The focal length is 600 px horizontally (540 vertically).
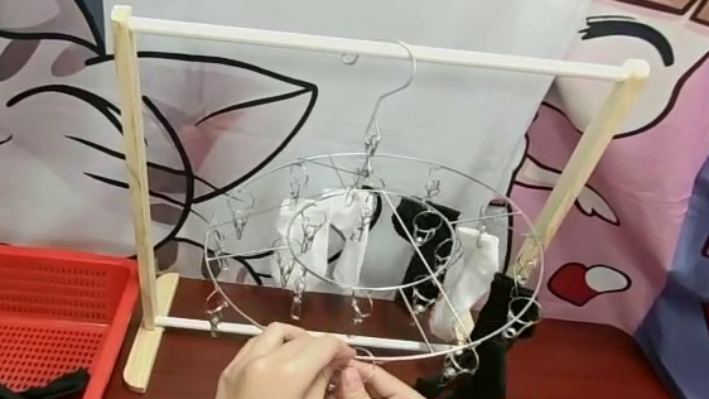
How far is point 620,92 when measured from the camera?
0.549 metres

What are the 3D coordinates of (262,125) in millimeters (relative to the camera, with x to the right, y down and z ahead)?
(-111, -98, 720)

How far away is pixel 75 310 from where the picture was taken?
753mm

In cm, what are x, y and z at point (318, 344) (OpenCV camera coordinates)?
(-2.5, 11.1, 41.1)

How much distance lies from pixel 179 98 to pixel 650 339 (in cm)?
74.6

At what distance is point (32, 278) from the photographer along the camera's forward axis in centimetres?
71.4

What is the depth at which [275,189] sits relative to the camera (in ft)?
2.629

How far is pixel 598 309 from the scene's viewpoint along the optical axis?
935 mm

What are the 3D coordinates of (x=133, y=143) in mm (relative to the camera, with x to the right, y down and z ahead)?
(-204, -58, 545)

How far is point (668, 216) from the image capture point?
742 mm

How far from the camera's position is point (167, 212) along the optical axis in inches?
31.46

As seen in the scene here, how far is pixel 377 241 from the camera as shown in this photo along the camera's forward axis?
0.847 metres

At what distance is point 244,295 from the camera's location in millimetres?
865
